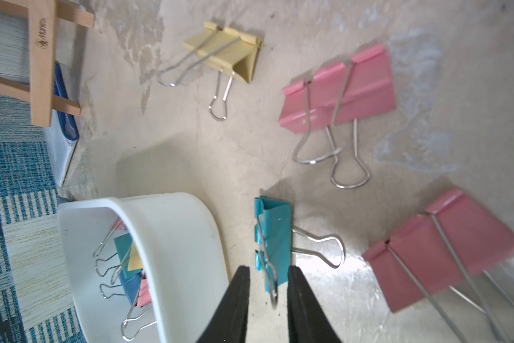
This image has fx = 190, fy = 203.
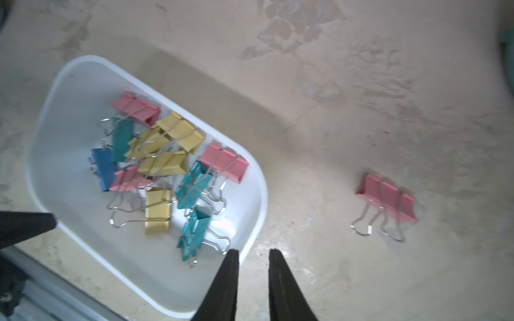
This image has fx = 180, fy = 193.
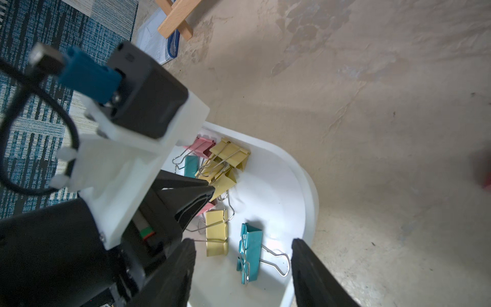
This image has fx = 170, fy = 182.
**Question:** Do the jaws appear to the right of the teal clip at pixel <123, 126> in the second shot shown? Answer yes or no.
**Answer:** yes

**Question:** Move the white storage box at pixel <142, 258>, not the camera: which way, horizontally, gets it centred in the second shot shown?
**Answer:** right

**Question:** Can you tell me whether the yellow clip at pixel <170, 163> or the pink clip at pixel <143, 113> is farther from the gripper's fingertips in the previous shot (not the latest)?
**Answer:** the pink clip

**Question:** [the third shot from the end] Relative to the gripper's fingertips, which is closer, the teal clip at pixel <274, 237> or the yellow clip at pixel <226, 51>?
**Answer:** the teal clip

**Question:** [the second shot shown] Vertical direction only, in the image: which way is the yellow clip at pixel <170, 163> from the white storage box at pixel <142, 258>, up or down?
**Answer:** up

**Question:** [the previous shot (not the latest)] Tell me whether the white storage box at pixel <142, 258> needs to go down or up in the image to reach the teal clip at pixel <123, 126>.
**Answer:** up

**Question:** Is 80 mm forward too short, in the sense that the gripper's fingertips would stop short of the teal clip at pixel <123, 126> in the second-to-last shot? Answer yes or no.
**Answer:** yes

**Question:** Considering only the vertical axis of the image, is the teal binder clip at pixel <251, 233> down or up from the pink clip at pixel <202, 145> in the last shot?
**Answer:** down

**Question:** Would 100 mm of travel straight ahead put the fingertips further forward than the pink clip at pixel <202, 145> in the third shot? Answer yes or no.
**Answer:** no

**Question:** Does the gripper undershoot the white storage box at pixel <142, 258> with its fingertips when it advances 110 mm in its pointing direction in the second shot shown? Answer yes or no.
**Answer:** no

